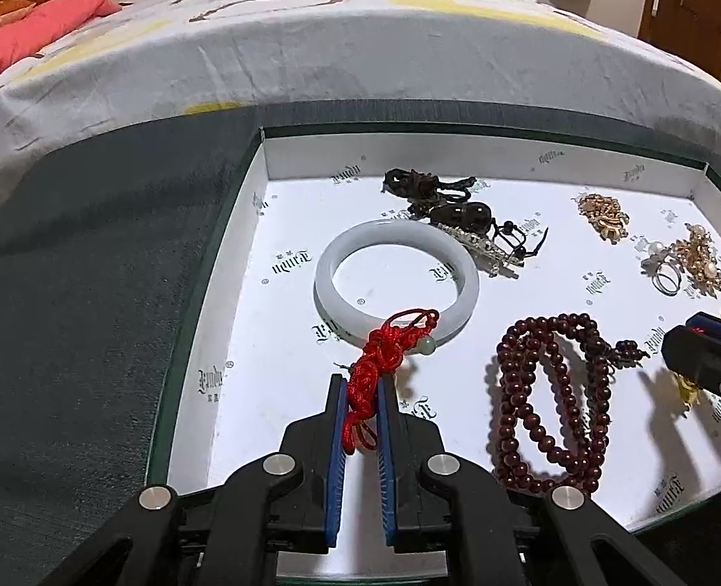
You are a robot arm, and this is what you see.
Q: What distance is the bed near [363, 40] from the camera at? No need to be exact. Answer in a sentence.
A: Measured from the camera, the bed near [363, 40] is 0.33 meters away.
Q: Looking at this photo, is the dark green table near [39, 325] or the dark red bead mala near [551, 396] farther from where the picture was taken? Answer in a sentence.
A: Seen from the camera, of the dark green table near [39, 325] and the dark red bead mala near [551, 396] the further one is the dark green table.
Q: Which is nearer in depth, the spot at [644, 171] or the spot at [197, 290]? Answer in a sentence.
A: Between the spot at [197, 290] and the spot at [644, 171], the nearer to the camera turns out to be the spot at [197, 290].
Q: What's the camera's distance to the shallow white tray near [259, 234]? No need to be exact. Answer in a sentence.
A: The shallow white tray near [259, 234] has a depth from the camera of 0.20 meters.
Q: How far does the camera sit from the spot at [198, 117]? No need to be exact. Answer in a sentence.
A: The camera's distance to the spot at [198, 117] comes out to 0.33 meters.
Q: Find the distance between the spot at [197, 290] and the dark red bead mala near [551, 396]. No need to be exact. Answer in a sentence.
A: Going straight from the spot at [197, 290] to the dark red bead mala near [551, 396] covers 0.13 meters.
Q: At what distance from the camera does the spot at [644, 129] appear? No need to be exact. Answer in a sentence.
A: Measured from the camera, the spot at [644, 129] is 0.34 meters away.
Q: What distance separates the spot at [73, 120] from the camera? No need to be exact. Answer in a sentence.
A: From the look of it, the spot at [73, 120] is 0.35 meters from the camera.
